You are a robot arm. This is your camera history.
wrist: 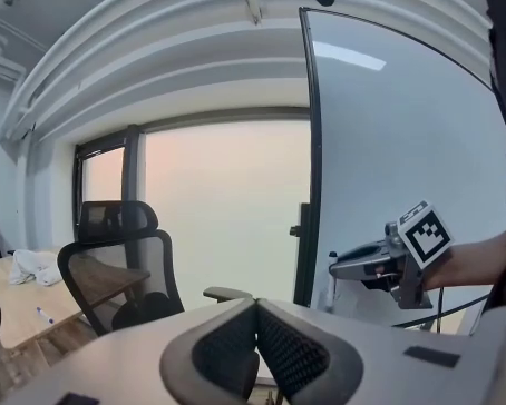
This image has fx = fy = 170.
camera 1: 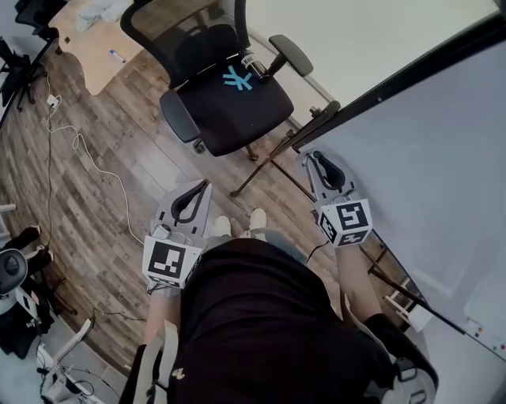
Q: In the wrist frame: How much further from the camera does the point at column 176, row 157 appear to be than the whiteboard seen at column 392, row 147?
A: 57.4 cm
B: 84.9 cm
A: B
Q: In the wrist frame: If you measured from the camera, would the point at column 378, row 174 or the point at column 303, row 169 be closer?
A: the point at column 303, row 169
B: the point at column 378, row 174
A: B
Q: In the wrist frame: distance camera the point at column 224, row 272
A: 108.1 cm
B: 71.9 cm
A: A
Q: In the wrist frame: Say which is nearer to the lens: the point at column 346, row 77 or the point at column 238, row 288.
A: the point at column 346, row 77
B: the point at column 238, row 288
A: A
